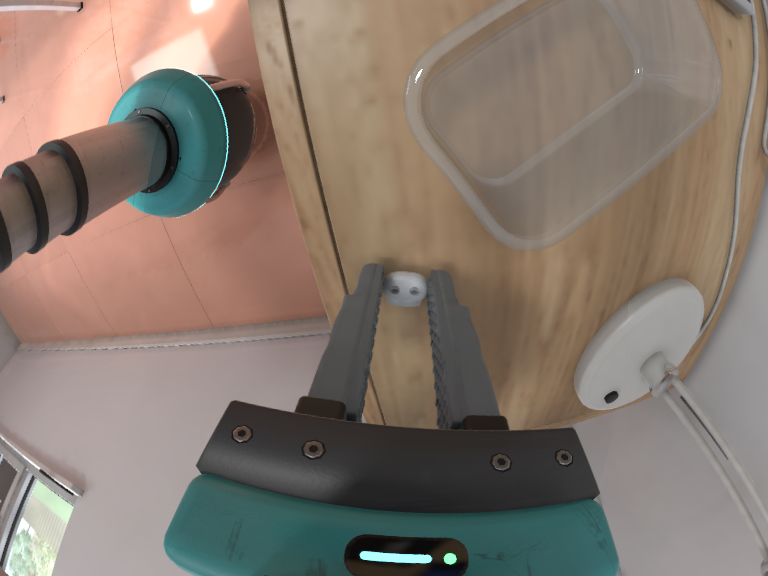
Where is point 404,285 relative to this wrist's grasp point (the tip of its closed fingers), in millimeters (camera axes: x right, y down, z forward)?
(-1, 3, -6)

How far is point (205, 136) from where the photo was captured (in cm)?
49.6

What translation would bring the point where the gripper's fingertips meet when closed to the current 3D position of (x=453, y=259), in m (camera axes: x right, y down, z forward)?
(0.031, -0.014, 0.019)

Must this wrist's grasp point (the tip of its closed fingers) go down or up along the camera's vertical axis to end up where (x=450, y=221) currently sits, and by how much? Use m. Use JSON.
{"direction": "up", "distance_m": 0.034}

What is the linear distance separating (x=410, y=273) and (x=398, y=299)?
0.01m

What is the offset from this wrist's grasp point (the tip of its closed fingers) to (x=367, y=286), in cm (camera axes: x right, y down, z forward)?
(-1.9, 0.3, -2.9)

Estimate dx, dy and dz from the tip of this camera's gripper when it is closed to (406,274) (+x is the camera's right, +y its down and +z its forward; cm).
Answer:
(0.0, -0.3, -0.6)

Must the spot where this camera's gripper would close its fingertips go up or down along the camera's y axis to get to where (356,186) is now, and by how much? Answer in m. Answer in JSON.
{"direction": "up", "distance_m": 0.051}

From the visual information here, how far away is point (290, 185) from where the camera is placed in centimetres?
16.2

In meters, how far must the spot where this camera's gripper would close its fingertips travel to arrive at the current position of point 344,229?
0.05

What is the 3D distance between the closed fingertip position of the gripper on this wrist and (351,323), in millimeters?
64

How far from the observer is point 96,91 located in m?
0.65

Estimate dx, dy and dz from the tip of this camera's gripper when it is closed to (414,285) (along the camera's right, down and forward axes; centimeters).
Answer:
(0.4, 0.3, -0.7)

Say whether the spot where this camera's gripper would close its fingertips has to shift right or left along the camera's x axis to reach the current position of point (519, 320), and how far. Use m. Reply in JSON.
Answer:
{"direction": "right", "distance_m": 0.088}

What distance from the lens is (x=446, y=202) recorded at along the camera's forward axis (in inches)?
6.56

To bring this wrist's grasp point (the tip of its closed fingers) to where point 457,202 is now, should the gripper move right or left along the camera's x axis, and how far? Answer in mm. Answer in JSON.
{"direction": "right", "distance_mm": 29}

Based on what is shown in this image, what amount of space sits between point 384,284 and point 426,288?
2.2 centimetres

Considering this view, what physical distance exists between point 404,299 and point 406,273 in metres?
0.01

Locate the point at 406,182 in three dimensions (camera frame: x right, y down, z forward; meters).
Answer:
(0.012, -0.057, 0.161)

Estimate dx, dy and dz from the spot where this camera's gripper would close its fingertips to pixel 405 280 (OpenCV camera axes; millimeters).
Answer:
(-1, 0, -8)
